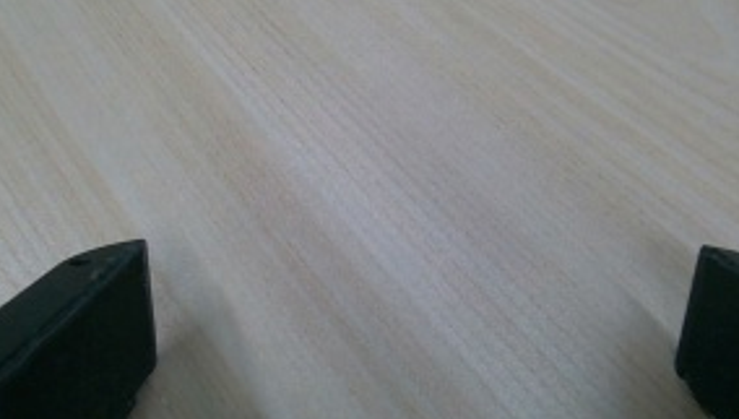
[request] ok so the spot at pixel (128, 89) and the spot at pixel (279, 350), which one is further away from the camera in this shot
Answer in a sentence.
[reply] The spot at pixel (128, 89) is deeper.
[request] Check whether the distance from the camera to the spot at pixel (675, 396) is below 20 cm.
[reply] Yes.
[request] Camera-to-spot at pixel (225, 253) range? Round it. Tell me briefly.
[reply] About 11 cm from the camera.
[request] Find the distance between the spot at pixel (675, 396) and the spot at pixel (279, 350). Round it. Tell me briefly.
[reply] Roughly 7 cm.
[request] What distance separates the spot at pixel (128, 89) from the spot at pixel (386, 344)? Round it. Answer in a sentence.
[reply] They're about 8 cm apart.
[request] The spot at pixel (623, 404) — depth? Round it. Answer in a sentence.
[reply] I'd estimate 9 cm.
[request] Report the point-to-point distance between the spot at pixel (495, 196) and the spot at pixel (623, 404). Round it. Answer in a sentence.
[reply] That's roughly 4 cm.
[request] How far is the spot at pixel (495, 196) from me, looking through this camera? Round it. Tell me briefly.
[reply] Approximately 11 cm.
